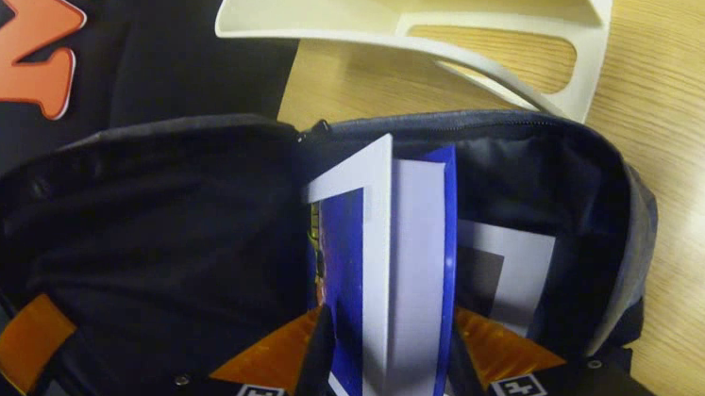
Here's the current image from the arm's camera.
- lens-to-spot at pixel (528, 60) distance: 16 centimetres
- range the spot at pixel (528, 60) to the spot at pixel (295, 12): 18 centimetres
- Euclidean the spot at pixel (324, 17)–the spot at pixel (252, 354): 26 centimetres
- foreground pick, the spot at pixel (369, 360) vs the spot at pixel (269, 12): The spot at pixel (369, 360)
- the spot at pixel (295, 12) vs the spot at pixel (252, 354) farther: The spot at pixel (295, 12)
- the spot at pixel (312, 22) depth estimate: 21 centimetres
- the spot at pixel (324, 17) range from camera: 21 centimetres
